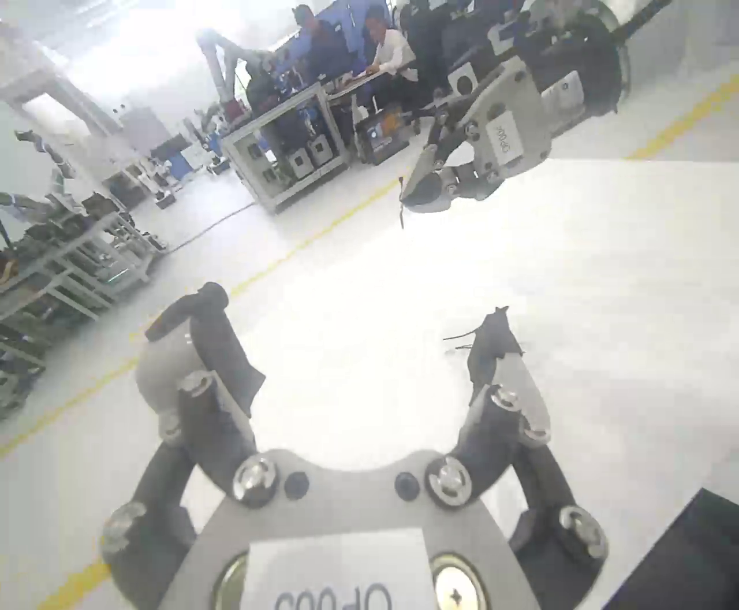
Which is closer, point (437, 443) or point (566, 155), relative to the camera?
point (437, 443)

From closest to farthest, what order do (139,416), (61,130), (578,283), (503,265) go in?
(578,283)
(503,265)
(139,416)
(61,130)

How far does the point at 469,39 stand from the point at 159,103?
5699 mm

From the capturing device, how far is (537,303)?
372mm

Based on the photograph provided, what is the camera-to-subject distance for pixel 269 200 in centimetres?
313.1

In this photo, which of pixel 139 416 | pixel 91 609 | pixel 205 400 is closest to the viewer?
pixel 205 400

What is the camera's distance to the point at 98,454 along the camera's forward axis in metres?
1.576

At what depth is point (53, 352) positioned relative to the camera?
297.6 centimetres

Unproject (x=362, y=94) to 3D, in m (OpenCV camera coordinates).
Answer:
(0.085, -2.349, 2.903)

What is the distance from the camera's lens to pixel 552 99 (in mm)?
176

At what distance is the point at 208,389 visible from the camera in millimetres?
75

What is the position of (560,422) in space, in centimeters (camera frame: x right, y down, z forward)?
(21.7, 12.6, 27.3)

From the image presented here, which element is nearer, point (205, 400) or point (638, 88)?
point (205, 400)

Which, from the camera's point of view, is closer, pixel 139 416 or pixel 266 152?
pixel 139 416

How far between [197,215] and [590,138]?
209.03 inches

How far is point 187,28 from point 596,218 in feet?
23.805

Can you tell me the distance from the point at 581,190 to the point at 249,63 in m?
3.726

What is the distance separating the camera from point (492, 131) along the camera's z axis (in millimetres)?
197

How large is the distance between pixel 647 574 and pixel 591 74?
36.4cm

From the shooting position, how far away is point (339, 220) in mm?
2445

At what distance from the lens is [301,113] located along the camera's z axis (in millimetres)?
3012

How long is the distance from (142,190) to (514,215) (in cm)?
730.2

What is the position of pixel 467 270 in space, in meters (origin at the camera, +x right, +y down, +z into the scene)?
(0.205, -0.059, 0.469)
